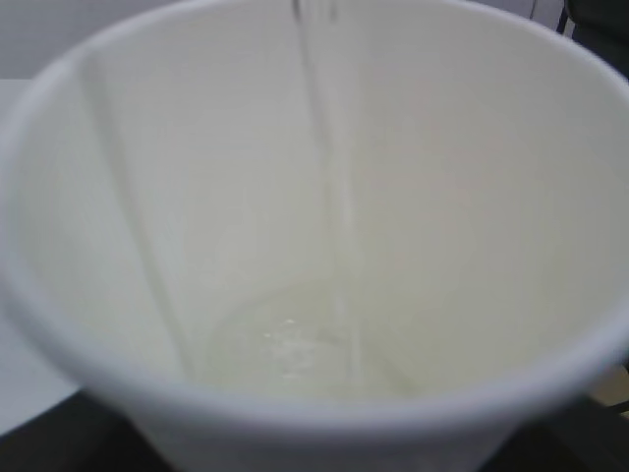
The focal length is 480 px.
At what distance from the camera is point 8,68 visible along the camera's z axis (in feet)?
1.963

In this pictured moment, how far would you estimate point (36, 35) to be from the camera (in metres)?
0.582

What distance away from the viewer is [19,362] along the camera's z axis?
256mm

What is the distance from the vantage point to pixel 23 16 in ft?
1.874

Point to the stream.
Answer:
(334, 197)

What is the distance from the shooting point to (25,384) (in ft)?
0.810

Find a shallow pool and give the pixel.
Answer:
(295, 339)

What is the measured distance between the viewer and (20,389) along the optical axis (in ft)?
0.804

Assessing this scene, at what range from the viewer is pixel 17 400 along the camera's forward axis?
0.240 meters

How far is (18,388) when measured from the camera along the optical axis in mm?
245
